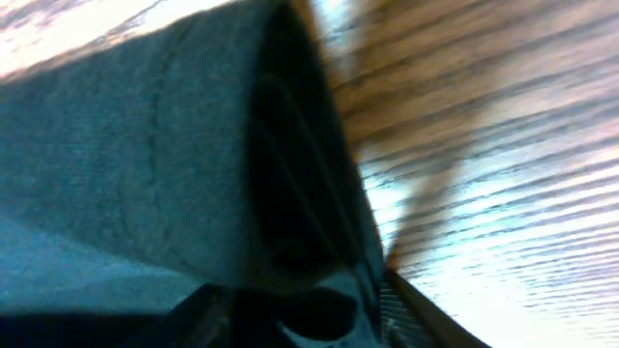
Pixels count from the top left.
Tell me the distance between the spot at 128,91 and the spot at 53,89. Use centimeters. A rough figure will do.
I get 2 cm.
Give me the depth of the spot at 53,89. Use centimeters. A rough figure will do.
Roughly 7 cm.
Please report the distance between the lens and the spot at 189,326. Use centimeters. A rough figure will do.
The spot at 189,326 sits about 6 cm away.
Depth to the spot at 250,159, please. Use centimeters. A rough figure will do.
About 7 cm from the camera.
Range to the spot at 156,172? Use centimeters. A rough figure will do.
8 cm, roughly.
What's the depth of the spot at 63,180 in this frame? Use centimeters. A rough figure will do.
Roughly 8 cm from the viewpoint.
